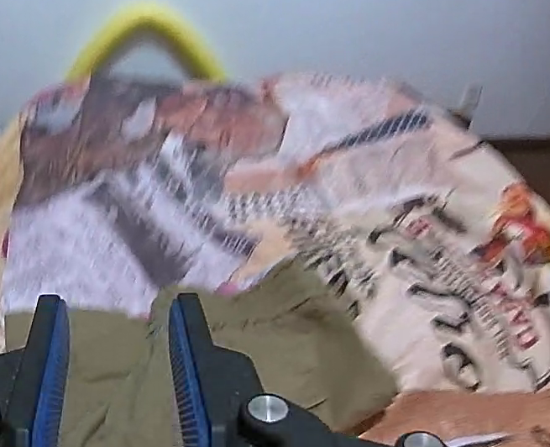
The depth of the spot at x=128, y=393 is 0.421 metres.
The spot at x=337, y=44 sits 1.636 metres from the camera.
Taking the spot at x=204, y=203 as the reference, the spot at x=540, y=6 is farther away by 1.095 metres.
